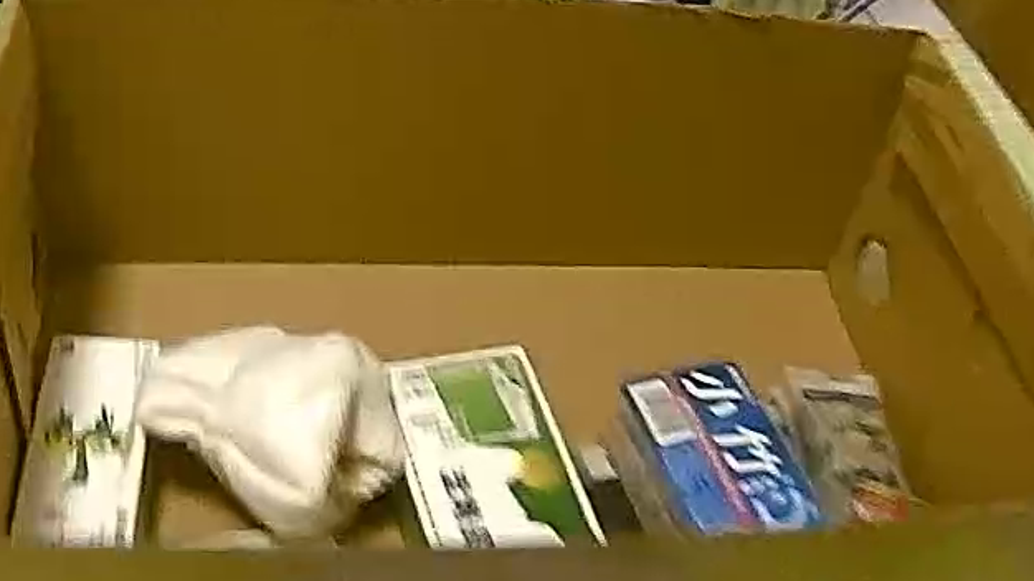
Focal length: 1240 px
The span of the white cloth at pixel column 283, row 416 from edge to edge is 8.0 centimeters.
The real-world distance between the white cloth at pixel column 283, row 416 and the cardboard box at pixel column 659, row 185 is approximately 19.6 centimeters.
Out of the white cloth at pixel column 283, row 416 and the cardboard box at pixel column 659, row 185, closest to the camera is the white cloth.
